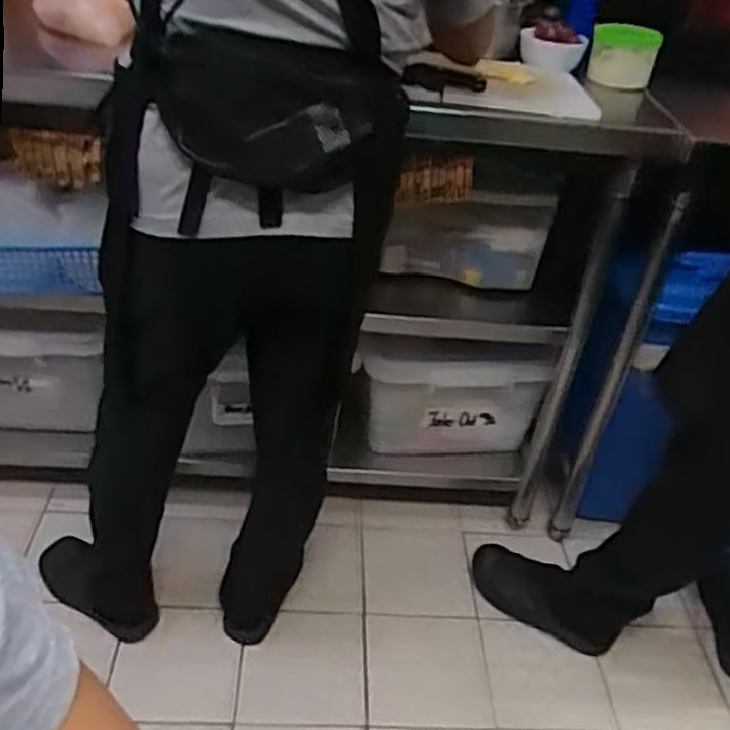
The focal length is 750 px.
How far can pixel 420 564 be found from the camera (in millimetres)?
1454

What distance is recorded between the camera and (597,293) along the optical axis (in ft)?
4.32

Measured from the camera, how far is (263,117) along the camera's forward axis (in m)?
0.75

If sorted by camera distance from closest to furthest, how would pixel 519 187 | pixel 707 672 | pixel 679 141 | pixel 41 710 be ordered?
pixel 41 710
pixel 679 141
pixel 519 187
pixel 707 672

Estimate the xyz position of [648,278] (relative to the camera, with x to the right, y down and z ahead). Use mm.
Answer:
(468, -144, 1246)

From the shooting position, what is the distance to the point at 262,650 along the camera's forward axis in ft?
4.23

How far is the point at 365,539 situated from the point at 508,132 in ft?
2.75

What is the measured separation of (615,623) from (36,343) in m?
1.06

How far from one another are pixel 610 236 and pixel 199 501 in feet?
3.02

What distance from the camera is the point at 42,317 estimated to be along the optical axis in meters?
1.22

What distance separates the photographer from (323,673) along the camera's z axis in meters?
1.25

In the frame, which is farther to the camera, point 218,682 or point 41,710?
point 218,682

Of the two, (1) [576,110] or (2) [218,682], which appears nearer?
(1) [576,110]

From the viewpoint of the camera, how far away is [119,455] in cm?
119.0

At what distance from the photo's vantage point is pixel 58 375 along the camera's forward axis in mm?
1342

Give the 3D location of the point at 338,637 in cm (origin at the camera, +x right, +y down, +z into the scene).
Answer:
(-4.6, 47.5, 131.3)

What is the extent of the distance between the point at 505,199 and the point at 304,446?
20.12 inches

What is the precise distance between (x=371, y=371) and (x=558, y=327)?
0.34m

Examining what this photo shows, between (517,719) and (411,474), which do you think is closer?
(517,719)

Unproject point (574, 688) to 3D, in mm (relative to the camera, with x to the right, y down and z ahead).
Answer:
(358, 552, 1286)

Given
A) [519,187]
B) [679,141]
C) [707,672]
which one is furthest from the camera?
[707,672]

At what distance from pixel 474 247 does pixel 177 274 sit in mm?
564

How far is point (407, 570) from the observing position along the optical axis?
1443mm
